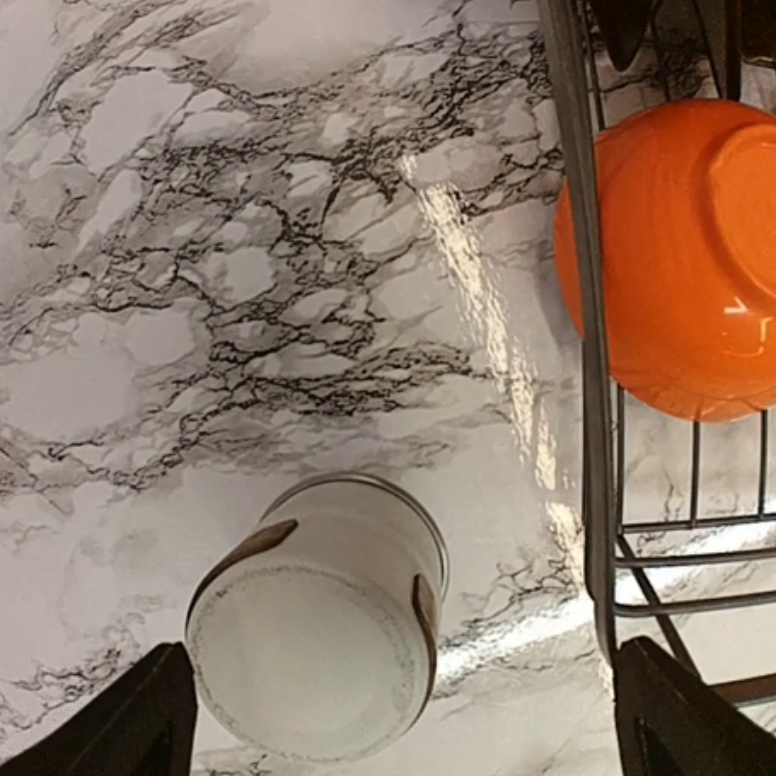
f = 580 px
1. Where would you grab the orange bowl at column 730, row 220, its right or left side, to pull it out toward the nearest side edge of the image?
right
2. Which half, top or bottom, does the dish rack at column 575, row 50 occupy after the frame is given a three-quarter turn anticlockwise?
bottom
